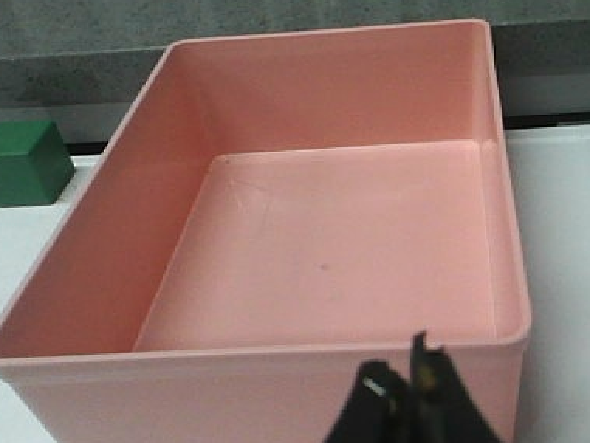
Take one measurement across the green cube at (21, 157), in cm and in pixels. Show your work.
Physical size ~ 6.6 cm
Endpoints: (20, 120), (24, 204)
Apparent size = sqrt((24 - 20)**2 + (204 - 120)**2) = 84 px
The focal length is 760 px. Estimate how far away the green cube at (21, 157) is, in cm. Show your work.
Depth = focal length * physical size / apparent size = 760 * 6.6 / 84 = 59.7 cm
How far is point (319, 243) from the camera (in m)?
0.52
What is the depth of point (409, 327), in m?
0.46
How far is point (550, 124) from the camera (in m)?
0.64
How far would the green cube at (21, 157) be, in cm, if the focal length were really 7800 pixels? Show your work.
Depth = focal length * physical size / apparent size = 7800 * 6.6 / 84 = 612.9 cm
